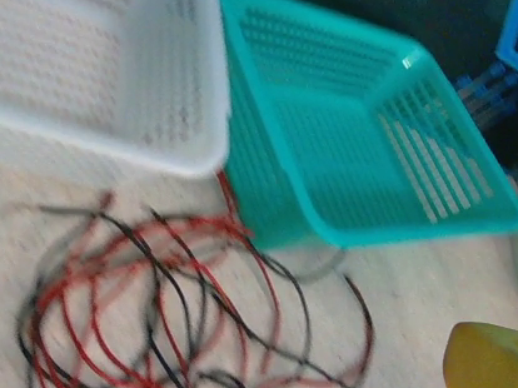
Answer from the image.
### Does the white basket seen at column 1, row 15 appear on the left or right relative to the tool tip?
left

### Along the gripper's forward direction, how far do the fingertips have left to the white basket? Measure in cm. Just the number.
36.1

